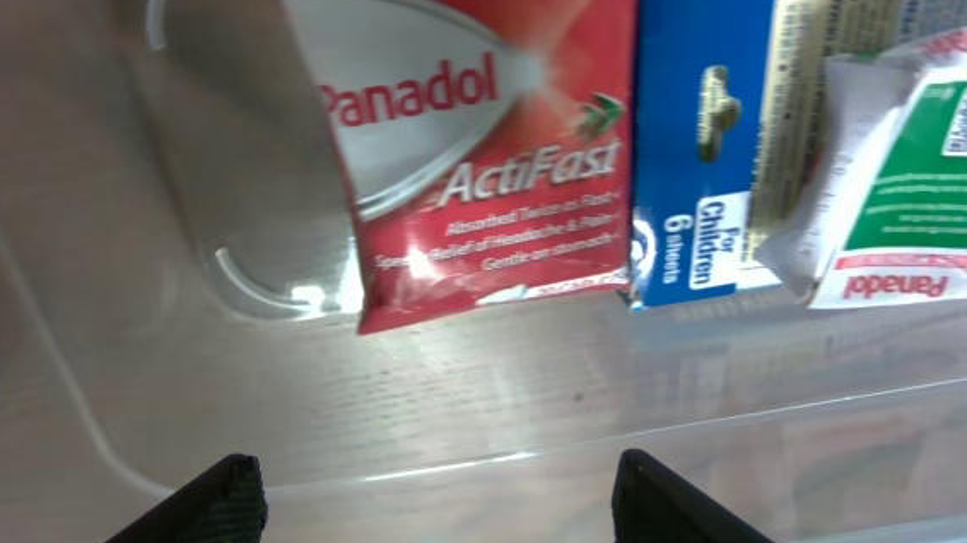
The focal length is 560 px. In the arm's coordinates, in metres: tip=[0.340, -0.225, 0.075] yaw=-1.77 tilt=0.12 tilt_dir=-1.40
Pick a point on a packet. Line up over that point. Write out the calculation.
Packet: pixel (867, 250)
Spot straight below the gripper: (393, 285)
Offset right in the picture ≈ 0.101 m
Offset up in the picture ≈ 0.029 m
Picture right, in the arm's axes = (cos(yaw), sin(yaw)) = (cos(-1.77), sin(-1.77)) = (-0.198, -0.980)
Picture up, in the arm's axes = (-sin(yaw), cos(yaw)) = (0.980, -0.198)
Move = offset right × picture right + offset up × picture up = 0.101 × (-0.198, -0.980) + 0.029 × (0.980, -0.198) = (0.008, -0.105) m
Target = tip + move = (0.340, -0.225) + (0.008, -0.105) = (0.348, -0.330) m
Distance to move = √(0.008² + (-0.105)²) = 0.105 m
Lined up before moving (within 0.02 m)? 0.105 ≥ 0.02, so no
